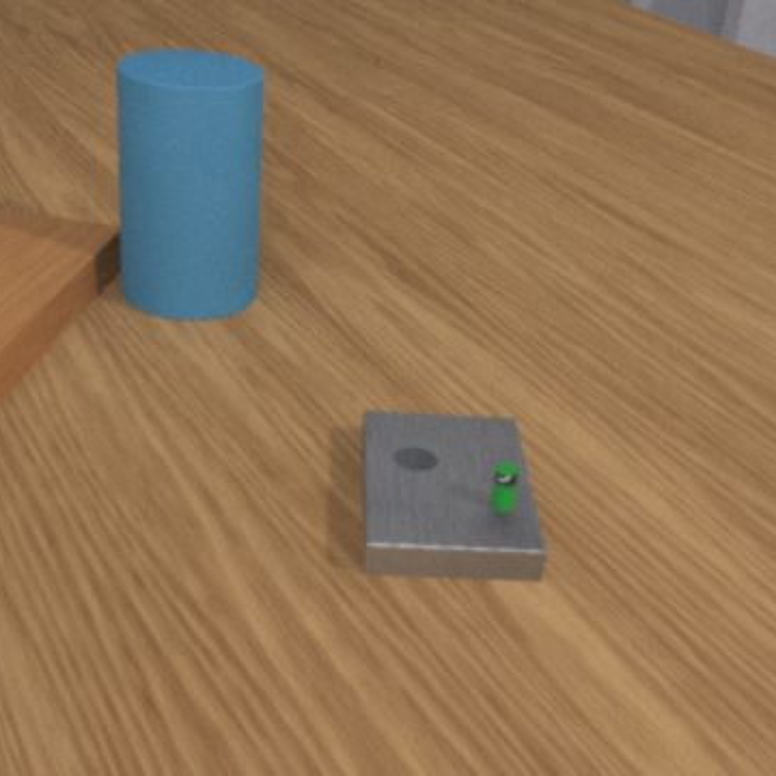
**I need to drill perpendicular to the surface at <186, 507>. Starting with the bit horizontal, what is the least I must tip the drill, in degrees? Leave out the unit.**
90

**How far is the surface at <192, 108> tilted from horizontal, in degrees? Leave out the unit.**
90

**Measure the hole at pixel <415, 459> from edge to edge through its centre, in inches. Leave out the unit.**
0.5

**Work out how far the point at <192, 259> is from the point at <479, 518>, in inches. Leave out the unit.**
6.2

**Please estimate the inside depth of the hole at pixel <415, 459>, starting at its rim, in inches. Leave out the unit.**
0.3

